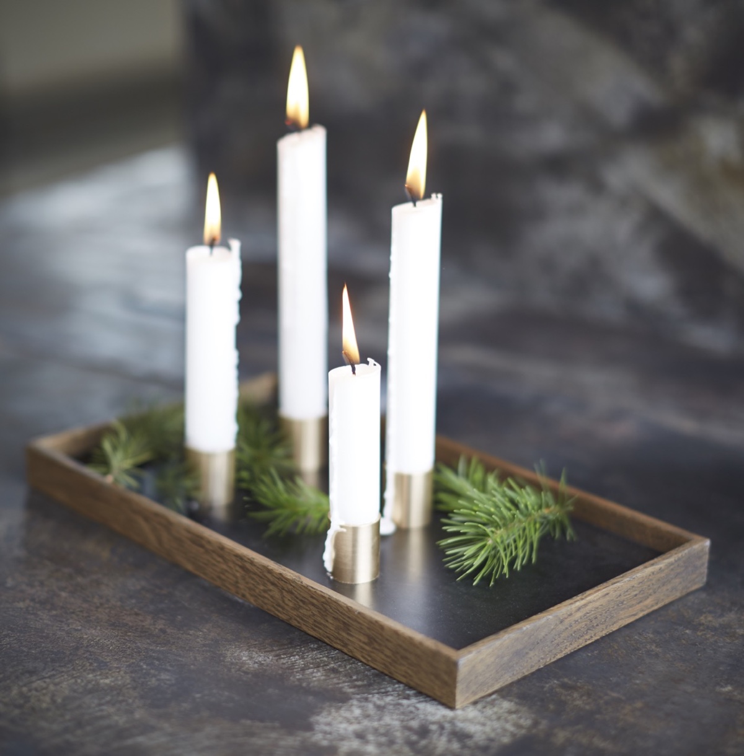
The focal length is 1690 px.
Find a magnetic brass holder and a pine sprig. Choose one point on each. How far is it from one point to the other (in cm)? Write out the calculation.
Magnetic brass holder: at (214, 480), depth: about 81.1 cm
Pine sprig: at (496, 519), depth: about 75.4 cm
Difference across the image: about 13.2 cm
Depth difference = 81.1 - 75.4 = 5.7 cm
Distance = sqrt(difference across the image^2 + depth difference^2) = sqrt(13.2^2 + 5.7^2) = 14.4 cm
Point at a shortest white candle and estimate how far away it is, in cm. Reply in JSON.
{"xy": [352, 439], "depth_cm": 70.8}
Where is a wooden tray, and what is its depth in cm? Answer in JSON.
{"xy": [402, 635], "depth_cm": 67.6}
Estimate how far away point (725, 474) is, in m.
0.896
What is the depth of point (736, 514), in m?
0.848
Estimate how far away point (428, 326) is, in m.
0.761
